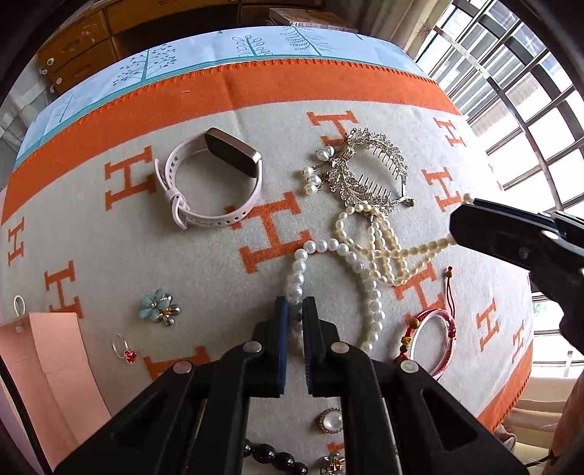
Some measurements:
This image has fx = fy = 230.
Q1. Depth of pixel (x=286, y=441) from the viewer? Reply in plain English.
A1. Estimated at 10.8 cm.

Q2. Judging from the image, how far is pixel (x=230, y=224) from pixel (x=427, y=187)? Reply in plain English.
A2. 16.8 cm

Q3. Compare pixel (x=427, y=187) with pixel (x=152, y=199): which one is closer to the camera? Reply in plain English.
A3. Pixel (x=152, y=199), it seems.

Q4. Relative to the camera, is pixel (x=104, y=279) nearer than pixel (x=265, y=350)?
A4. Nope

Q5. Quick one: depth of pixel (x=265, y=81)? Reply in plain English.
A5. Close to 16.7 cm.

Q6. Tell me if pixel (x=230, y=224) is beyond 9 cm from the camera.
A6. Yep

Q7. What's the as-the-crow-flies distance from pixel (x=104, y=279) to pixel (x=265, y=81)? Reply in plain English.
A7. Approximately 21.0 cm.

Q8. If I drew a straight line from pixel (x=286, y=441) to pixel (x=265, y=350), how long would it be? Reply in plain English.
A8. approx 9.5 cm

